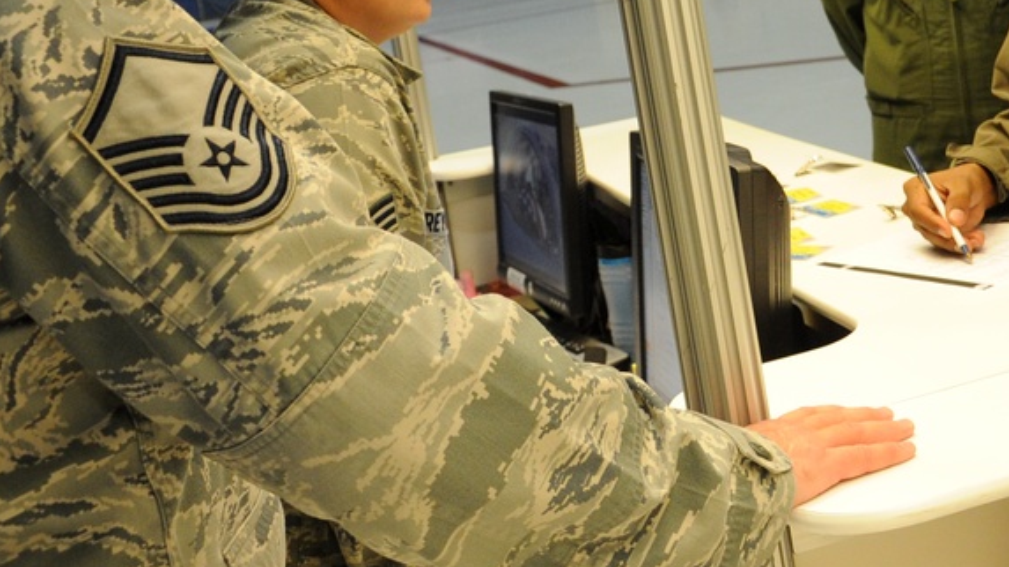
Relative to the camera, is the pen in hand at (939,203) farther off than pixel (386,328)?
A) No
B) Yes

B

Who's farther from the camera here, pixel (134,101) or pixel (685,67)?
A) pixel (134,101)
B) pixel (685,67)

B

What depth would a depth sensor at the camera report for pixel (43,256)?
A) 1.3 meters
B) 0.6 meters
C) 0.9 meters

A

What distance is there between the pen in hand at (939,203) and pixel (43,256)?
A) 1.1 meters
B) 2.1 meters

A

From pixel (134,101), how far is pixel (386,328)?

0.2 meters.

